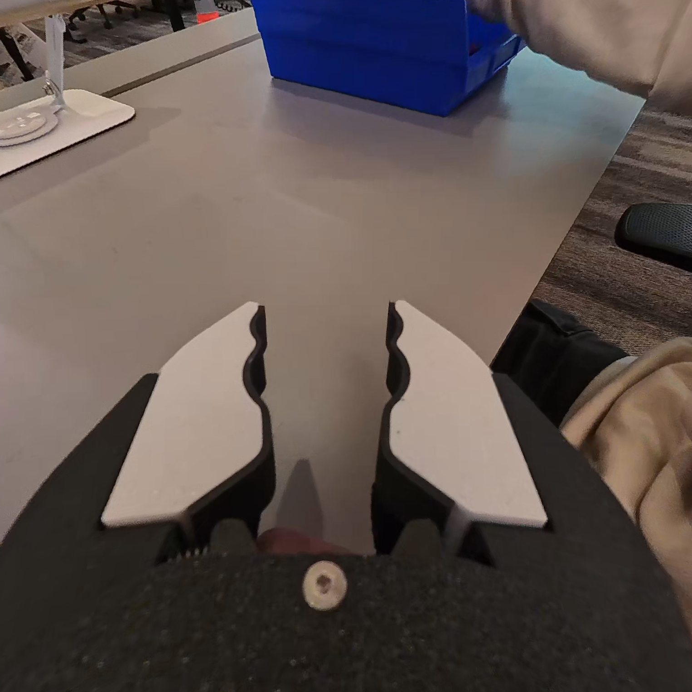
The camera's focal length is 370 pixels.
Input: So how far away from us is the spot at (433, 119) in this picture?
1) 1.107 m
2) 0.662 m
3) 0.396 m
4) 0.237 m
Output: 3) 0.396 m
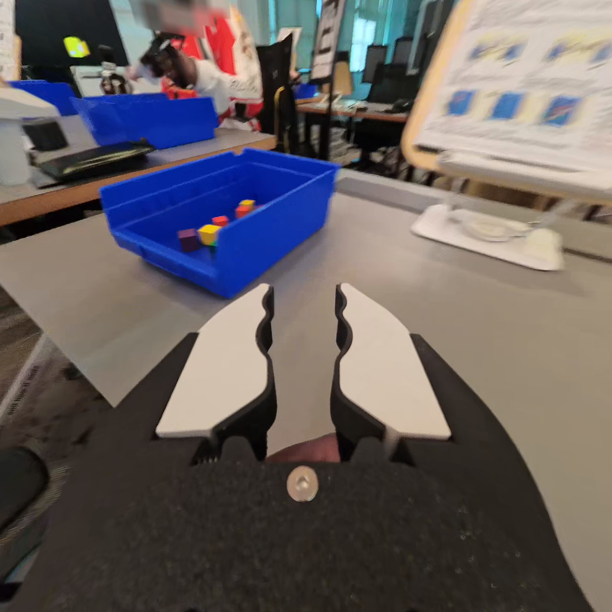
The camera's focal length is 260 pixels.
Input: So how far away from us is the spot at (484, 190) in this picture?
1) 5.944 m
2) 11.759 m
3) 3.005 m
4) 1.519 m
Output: 4) 1.519 m
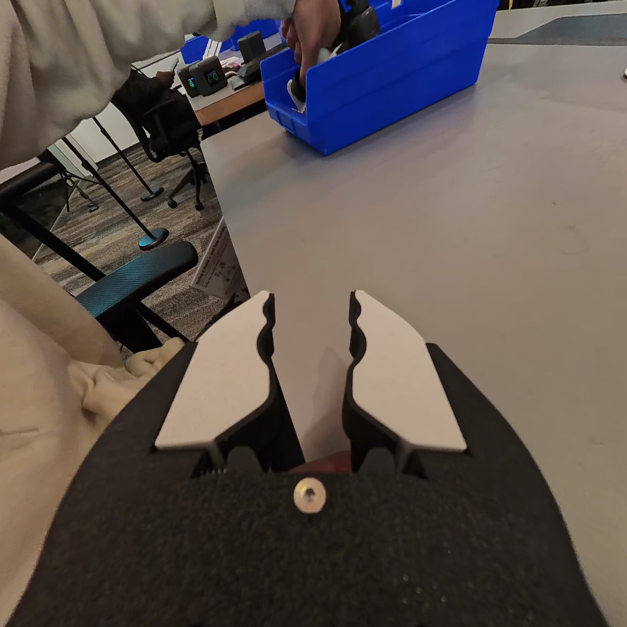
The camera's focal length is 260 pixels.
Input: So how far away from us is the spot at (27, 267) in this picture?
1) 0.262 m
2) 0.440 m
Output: 1) 0.262 m
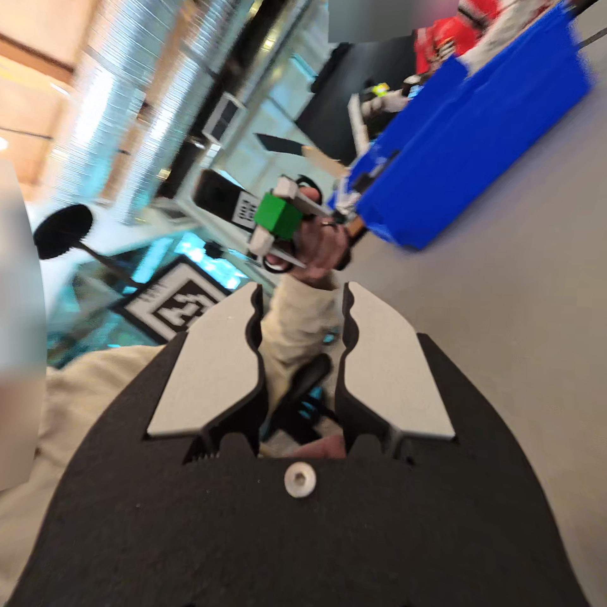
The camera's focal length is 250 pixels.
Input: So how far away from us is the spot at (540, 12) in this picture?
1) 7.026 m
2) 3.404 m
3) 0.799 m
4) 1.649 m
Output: 3) 0.799 m
